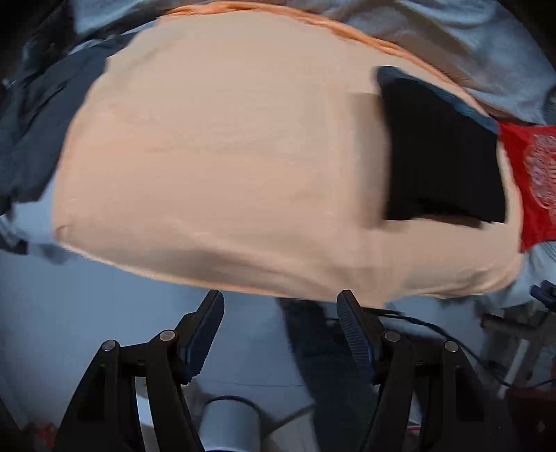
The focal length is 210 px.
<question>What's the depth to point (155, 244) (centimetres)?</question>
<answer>24.7 cm</answer>
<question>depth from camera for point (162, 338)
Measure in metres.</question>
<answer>0.070 m</answer>
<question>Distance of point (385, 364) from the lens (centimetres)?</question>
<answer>6.1 cm</answer>
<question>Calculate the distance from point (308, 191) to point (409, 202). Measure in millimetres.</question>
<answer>130 mm</answer>
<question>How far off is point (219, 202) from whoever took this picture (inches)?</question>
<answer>9.1 in</answer>
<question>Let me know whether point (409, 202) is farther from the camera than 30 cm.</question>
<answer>no</answer>
